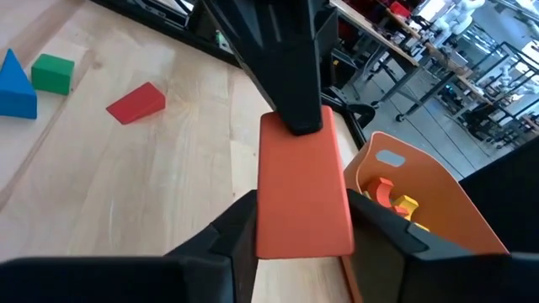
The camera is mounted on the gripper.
If I'm facing the camera, should I look to my left or right of the green block near (53,68) to find the red block near (143,102)?
Answer:
Left
If you sort the green block near (53,68) and the red block near (143,102) by negative x ascending, which is at index 0, the red block near (143,102) or the green block near (53,68)?
Answer:
The red block
